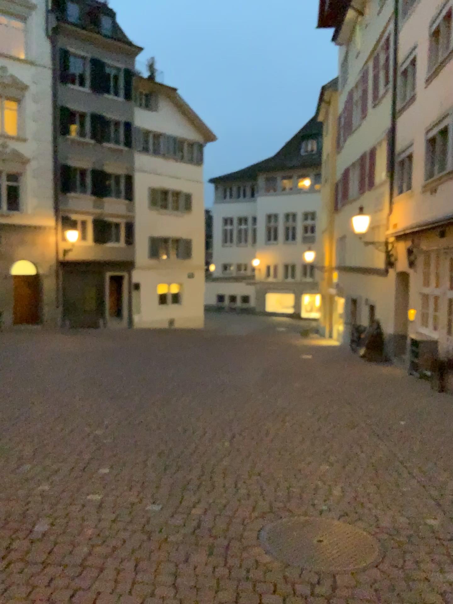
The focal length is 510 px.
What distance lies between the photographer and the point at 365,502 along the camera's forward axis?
3678 mm

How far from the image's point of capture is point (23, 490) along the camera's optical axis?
11.7ft

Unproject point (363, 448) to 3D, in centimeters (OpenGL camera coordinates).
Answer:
(136, -151, -499)

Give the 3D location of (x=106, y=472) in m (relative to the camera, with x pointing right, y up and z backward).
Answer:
(-0.95, -1.41, -4.04)

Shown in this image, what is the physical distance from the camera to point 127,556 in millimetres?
2719

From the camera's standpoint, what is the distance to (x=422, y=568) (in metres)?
2.77

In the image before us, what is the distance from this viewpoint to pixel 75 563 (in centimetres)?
262

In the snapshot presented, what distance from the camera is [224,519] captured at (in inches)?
129

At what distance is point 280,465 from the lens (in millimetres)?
4461

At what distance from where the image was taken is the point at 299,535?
3090 mm

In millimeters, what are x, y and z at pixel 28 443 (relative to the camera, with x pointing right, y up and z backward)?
(-1814, -1363, -4656)

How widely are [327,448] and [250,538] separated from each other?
213cm

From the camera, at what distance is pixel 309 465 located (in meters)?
4.48

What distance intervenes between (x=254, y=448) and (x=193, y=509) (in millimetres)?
1599
